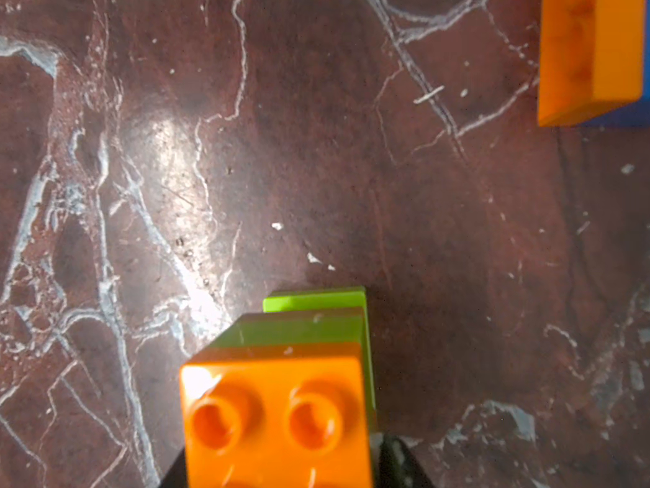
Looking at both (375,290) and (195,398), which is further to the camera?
(375,290)

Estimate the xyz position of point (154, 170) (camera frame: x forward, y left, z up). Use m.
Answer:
(0.140, 0.060, 0.024)

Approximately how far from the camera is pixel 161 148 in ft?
0.458

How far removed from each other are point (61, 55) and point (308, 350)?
139 mm

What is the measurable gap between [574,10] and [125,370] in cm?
17.0

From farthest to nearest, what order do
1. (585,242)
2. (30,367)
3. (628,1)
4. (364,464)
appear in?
(30,367)
(585,242)
(628,1)
(364,464)

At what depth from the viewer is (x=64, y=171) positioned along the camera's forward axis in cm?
14.4

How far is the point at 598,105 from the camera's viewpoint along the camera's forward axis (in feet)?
0.331

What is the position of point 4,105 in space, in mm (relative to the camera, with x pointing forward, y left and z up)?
(145, 120, 48)

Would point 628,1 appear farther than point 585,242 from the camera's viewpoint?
No

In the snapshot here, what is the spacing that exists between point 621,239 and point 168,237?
0.140 metres

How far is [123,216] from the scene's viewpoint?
0.469 feet

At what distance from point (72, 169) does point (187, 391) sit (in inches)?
4.33

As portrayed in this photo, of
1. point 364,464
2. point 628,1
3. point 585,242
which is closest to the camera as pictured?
point 364,464

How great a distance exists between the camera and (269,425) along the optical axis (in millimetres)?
71

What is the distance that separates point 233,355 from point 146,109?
0.327ft

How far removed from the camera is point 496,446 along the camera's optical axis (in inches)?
5.33

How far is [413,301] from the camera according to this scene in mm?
135

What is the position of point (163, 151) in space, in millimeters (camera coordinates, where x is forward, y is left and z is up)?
(140, 56, 30)

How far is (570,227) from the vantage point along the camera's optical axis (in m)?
0.129

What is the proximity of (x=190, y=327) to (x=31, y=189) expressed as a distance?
0.252ft

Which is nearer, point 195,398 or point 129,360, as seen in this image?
point 195,398

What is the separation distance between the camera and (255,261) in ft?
0.457
